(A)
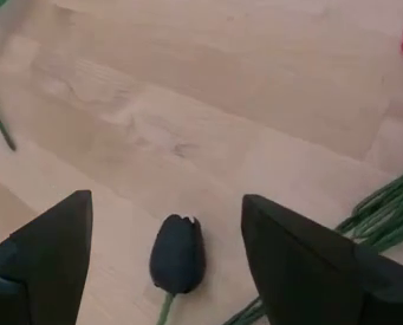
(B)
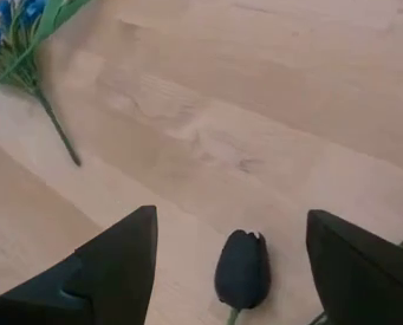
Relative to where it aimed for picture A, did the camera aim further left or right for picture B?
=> left
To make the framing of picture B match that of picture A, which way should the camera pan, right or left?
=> right
